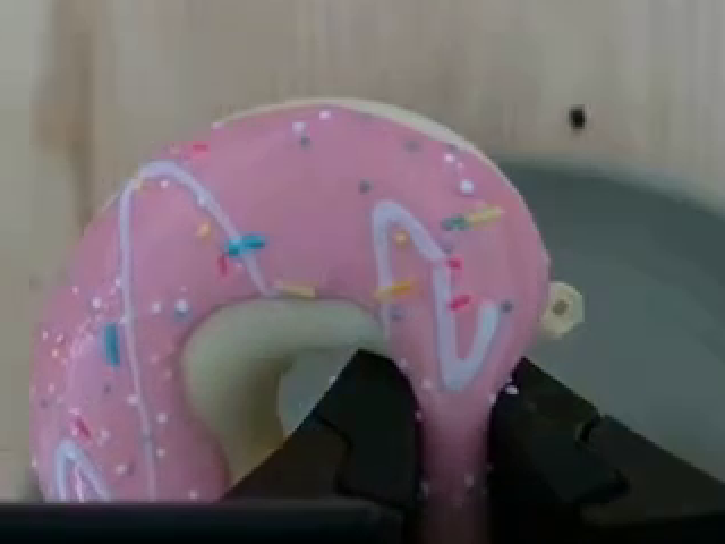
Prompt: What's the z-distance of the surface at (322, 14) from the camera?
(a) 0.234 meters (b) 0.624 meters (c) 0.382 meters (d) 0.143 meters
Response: d

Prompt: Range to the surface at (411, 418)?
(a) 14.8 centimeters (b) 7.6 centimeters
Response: b

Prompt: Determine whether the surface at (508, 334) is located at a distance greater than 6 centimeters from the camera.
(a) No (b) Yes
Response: b

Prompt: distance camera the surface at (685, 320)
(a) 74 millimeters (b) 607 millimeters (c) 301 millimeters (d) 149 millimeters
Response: d

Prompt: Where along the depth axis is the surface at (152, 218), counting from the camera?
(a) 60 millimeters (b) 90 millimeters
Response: b

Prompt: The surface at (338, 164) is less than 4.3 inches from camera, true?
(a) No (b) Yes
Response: b

